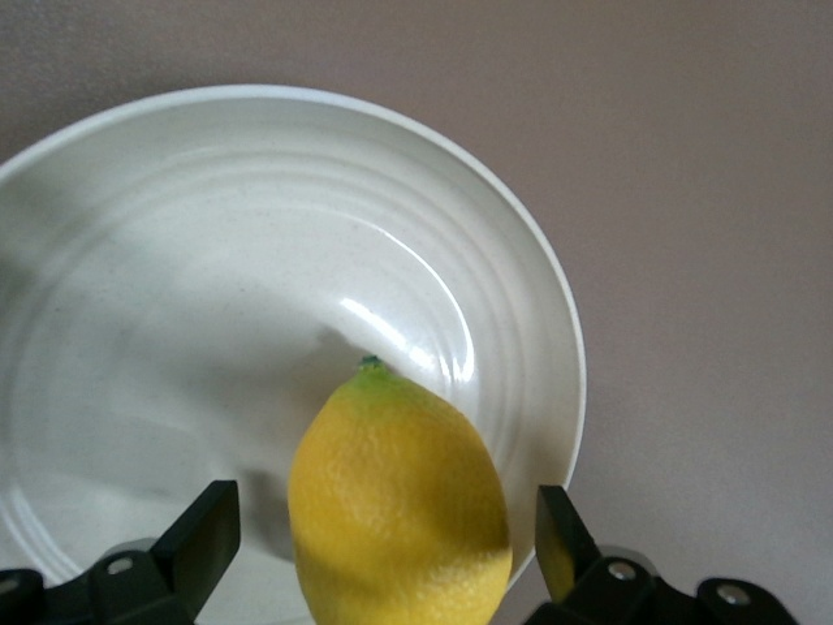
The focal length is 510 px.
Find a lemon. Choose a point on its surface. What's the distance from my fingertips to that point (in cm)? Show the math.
Where the fingertips would meet: pixel (388, 508), depth ≈ 16.4 cm
Lemon: pixel (397, 504), depth ≈ 12.0 cm
Forward = object depth - fingertip depth = 12.0 - 16.4 = -4.4 cm
Right of the fingertips ≈ 0.5 cm
Down from the fingertips ≈ -1.8 cm
Total distance = √(forward² + right² + down²) = √((-4.4)² + 0.5² + (-1.8)²) = 4.8 cm
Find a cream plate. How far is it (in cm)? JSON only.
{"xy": [212, 246], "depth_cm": 14.1}
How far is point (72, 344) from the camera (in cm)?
13.3
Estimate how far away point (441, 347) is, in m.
0.172
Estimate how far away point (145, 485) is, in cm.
14.8
